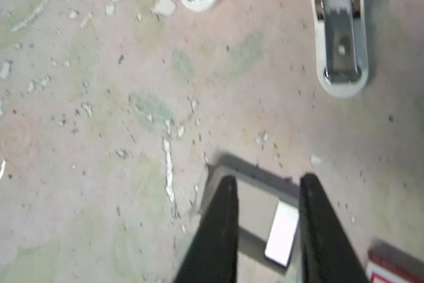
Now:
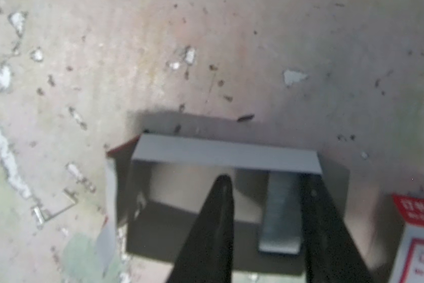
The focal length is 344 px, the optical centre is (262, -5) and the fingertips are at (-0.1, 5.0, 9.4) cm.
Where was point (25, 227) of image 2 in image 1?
[165, 220]
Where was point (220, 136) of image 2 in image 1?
[273, 187]
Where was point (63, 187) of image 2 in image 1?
[189, 198]
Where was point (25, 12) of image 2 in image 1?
[197, 101]
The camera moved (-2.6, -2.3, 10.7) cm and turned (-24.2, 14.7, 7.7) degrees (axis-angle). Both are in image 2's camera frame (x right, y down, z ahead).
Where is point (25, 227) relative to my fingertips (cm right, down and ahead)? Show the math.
Same point in image 1: (165, 220)
Lens distortion: small
Corrected for the turn = (165, 220) rotated by (24.2, -14.7, -7.7) degrees = (107, 75)
Shift in y = 75 - 227 = -152 px
Pixels from centre = 75 - (-5) = 80 px
Depth = (focal length * move down - pixels from centre * move ahead) / shift = (344 * (-2.3) - 80 * 10.7) / (-152) = (-791.2 - 856) / (-152) = -1647.2 / (-152) = 10.8 cm
Right of the camera ~ -7.5 cm
Down from the camera ~ 6.8 cm
From the fingertips = (right, down, depth) - fingertips = (-7.5, 6.8, 10.8) - (-0.1, 5.0, 9.4) = (-7.4, 1.8, 1.4) cm
Would the fingertips close on that exact spot? no
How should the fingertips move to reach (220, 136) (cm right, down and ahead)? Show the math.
Same point in image 1: (273, 187)
Lens distortion: small, but non-square pixels can throw off triangulation
Depth by eye ~ 10.0 cm
Right of the camera ~ -1.2 cm
Down from the camera ~ 3.8 cm
From the fingertips = (right, down, depth) - fingertips = (-1.2, 3.8, 10.0) - (-0.1, 5.0, 9.4) = (-1.1, -1.2, 0.6) cm
Would the fingertips close on that exact spot? maybe
